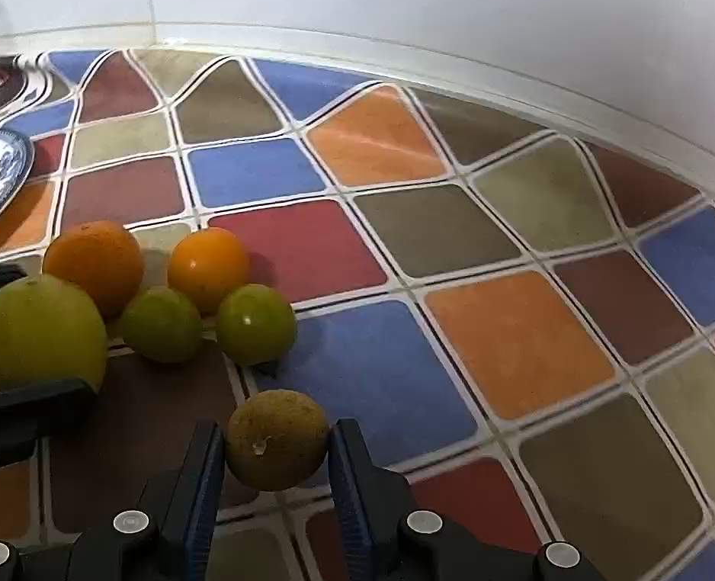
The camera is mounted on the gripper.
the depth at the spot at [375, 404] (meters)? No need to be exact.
Around 0.16 m

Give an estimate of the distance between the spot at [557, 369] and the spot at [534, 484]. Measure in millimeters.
Around 54 mm

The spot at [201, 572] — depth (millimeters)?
Around 72 mm

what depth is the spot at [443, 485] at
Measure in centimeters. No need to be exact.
Around 14 cm

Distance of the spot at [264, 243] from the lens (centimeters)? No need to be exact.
Around 21 cm

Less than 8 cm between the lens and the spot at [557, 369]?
No

